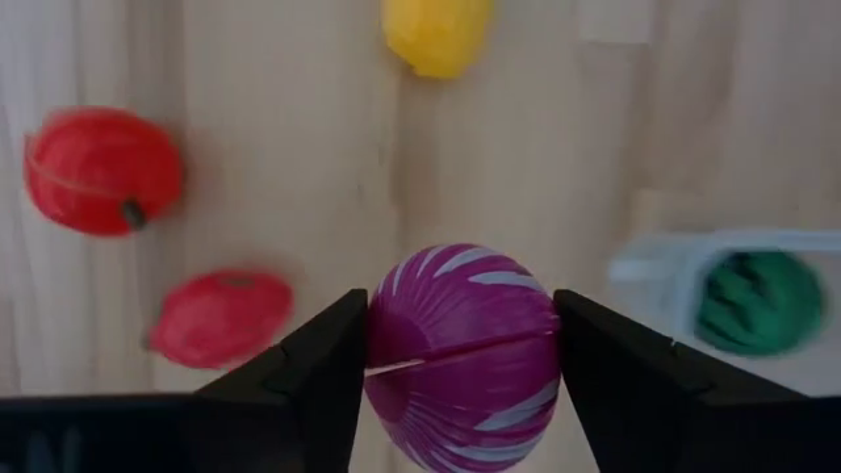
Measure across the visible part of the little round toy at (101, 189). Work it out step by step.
Real span ~ 5.4 cm
Edge pixels: (98, 234), (108, 108)
Span in the image = sqrt((108 - 98)**2 + (234 - 108)**2) = 126 px
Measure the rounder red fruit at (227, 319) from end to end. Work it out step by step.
Real span ~ 5.4 cm
Edge pixels: (162, 313), (283, 325)
Span in the image = sqrt((283 - 162)**2 + (325 - 313)**2) = 122 px
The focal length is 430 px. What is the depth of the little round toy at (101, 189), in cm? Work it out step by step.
Distance = focal length * real span / span in the image = 430 * 5.4 / 126 = 18.4 cm
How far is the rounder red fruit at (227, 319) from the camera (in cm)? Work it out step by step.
Distance = focal length * real span / span in the image = 430 * 5.4 / 122 = 19.0 cm
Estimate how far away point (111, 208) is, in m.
0.18
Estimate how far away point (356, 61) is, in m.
0.22
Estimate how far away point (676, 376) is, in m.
0.06
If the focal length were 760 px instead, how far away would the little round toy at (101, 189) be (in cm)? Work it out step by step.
Distance = focal length * real span / span in the image = 760 * 5.4 / 126 = 32.6 cm
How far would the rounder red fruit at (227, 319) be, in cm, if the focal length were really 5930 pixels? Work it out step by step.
Distance = focal length * real span / span in the image = 5930 * 5.4 / 122 = 262.5 cm
